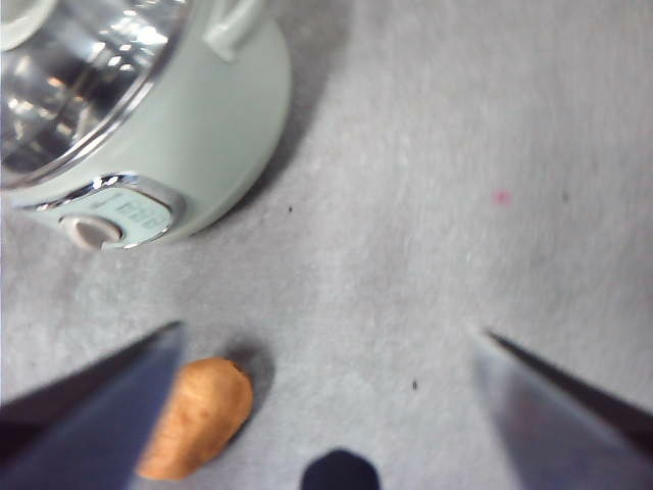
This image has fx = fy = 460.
- Is the separation between the potato at x=199, y=414 and the tool tip below 310 mm? Answer yes or no.
- yes
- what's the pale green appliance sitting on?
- a grey surface
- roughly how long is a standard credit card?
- A standard credit card is about 8.6 cm long.
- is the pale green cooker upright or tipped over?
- upright
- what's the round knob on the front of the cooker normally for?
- It's for turning the cooker on and choosing its setting.
- left or right of the gripper, the pot at x=194, y=134?
- left
